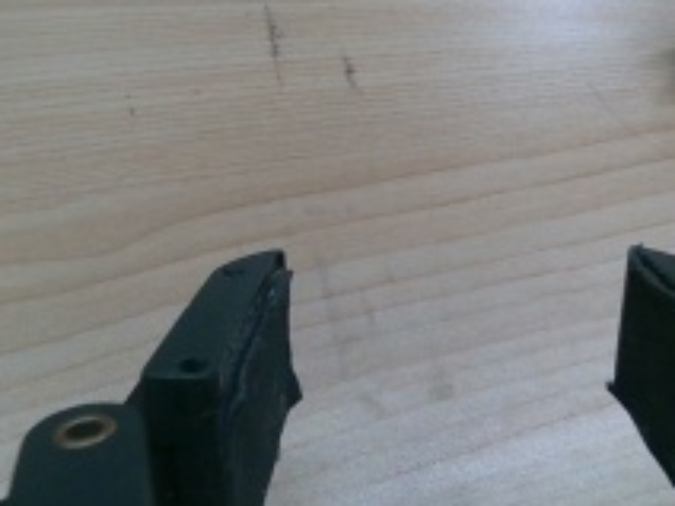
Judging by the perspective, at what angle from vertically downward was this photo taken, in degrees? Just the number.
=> 31
